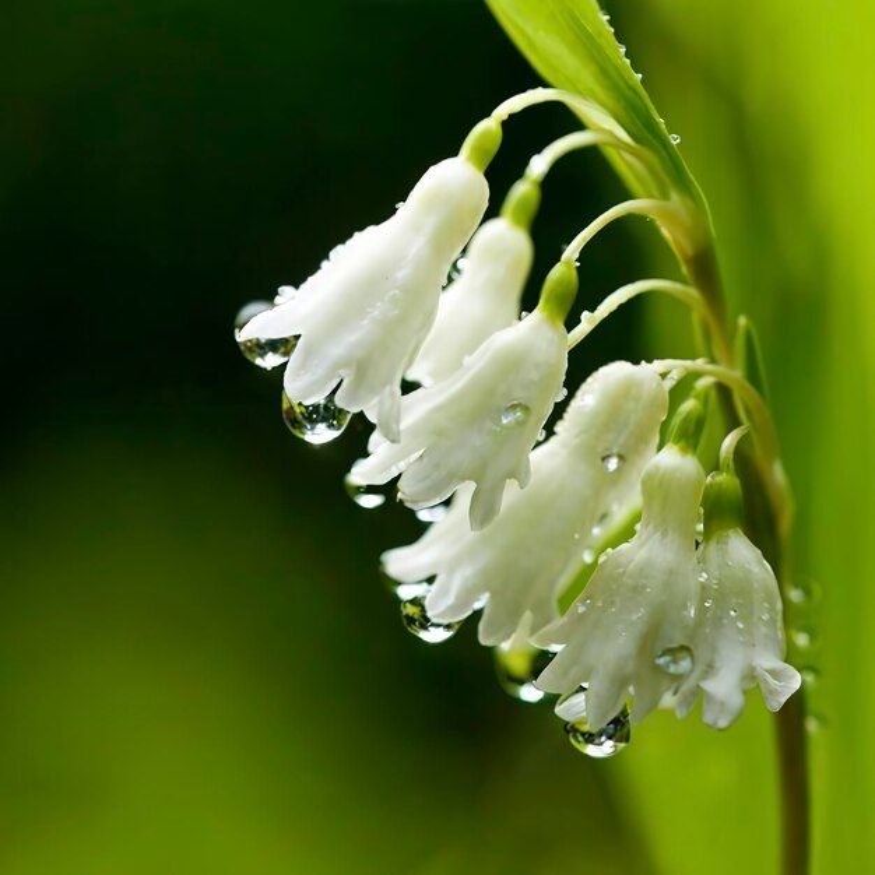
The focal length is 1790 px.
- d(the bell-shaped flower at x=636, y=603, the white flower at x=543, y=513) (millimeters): 7
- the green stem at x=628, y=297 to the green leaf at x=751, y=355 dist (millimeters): 8
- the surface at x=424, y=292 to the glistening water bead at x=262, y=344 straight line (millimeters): 9
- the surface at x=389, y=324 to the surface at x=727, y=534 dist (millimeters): 20
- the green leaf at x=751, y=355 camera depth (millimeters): 94
